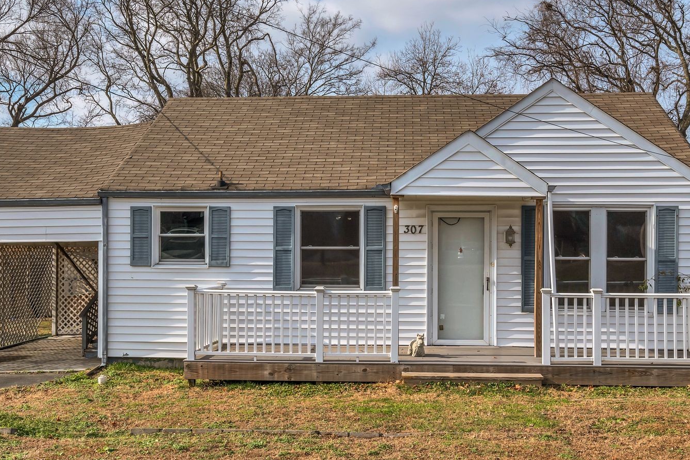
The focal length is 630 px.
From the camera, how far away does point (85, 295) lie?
14.5 m

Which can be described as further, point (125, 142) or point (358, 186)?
point (125, 142)

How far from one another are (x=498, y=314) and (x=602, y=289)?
1.56 meters

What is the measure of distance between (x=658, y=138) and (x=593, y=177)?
1809 millimetres

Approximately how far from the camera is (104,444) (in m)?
6.08

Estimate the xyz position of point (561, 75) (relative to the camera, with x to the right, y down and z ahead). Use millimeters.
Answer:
(9542, -6814, 28618)

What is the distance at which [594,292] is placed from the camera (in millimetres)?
8548

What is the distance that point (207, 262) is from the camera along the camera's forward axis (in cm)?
1026

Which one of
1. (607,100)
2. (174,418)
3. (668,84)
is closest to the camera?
(174,418)

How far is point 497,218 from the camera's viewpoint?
10.1 meters

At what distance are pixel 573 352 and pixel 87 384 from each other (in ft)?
23.5

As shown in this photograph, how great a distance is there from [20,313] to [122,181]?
5469 mm

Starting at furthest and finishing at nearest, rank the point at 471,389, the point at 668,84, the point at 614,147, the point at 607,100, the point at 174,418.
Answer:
the point at 668,84 > the point at 607,100 > the point at 614,147 > the point at 471,389 > the point at 174,418

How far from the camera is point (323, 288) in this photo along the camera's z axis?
28.8ft

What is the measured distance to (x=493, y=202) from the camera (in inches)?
391

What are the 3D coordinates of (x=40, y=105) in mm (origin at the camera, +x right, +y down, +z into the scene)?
(-13009, -5294, 26772)

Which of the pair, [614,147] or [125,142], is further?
[125,142]

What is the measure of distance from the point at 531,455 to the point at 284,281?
529 cm

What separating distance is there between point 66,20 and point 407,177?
22965 millimetres

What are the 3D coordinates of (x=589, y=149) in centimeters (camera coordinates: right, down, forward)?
(378, -124, 1002)

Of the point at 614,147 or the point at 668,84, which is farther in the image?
the point at 668,84

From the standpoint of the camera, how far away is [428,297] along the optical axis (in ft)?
33.0

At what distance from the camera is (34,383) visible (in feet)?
30.7
